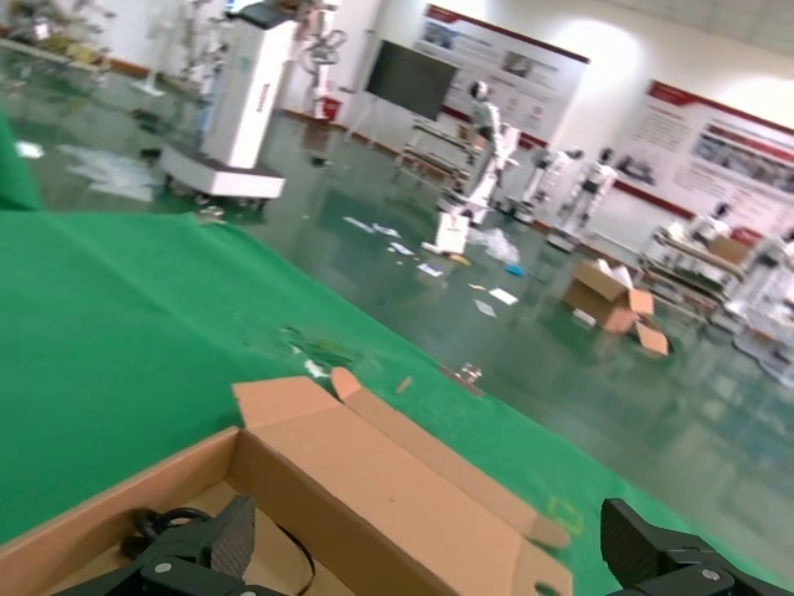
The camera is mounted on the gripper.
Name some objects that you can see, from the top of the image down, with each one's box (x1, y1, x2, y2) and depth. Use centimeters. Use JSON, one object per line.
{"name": "wall poster", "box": [414, 5, 589, 147], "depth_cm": 648.9}
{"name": "black display board", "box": [366, 41, 457, 120], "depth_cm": 657.6}
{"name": "white humanoid robot", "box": [437, 82, 520, 225], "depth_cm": 562.1}
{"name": "wall poster", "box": [617, 82, 794, 236], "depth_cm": 595.7}
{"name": "white humanoid robot", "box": [548, 148, 618, 252], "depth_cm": 626.8}
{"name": "white humanoid robot", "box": [506, 149, 584, 225], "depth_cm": 645.8}
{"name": "clear plastic bag", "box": [468, 228, 520, 264], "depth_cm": 503.3}
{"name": "white humanoid robot", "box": [726, 230, 794, 317], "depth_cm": 516.4}
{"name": "open cardboard box", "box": [562, 262, 667, 355], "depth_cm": 390.1}
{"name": "open cardboard box", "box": [0, 369, 572, 596], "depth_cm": 37.5}

